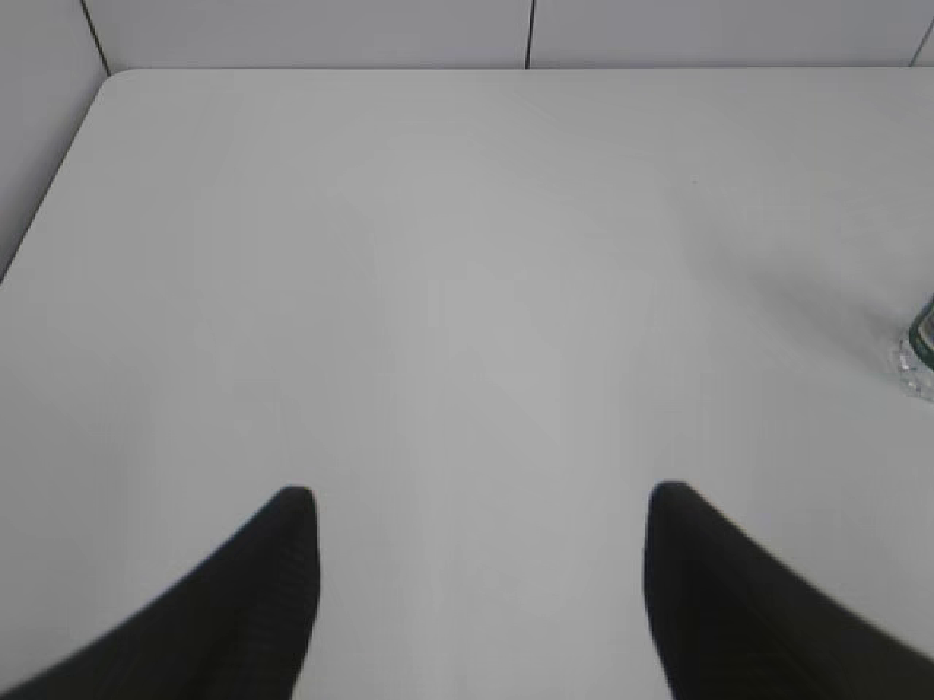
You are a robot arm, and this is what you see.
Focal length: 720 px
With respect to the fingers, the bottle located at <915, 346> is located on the right.
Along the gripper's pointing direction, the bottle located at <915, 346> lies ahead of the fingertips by 31.5cm.
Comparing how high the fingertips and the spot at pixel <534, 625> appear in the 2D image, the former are higher.
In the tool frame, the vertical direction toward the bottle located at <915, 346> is down.
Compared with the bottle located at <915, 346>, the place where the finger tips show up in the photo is lower.
